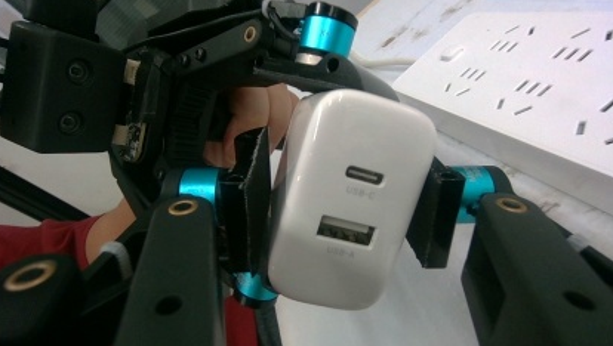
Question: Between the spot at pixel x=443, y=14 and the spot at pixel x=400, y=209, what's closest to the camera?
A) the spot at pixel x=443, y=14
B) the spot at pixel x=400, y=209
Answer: B

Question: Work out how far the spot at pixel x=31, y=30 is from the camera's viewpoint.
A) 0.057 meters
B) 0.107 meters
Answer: B

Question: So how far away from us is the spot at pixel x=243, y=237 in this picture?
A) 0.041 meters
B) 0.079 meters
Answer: B

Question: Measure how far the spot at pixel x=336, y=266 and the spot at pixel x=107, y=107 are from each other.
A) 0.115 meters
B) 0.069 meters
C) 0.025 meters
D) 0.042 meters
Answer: A

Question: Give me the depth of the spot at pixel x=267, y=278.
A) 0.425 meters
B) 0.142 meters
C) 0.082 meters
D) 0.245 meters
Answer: C

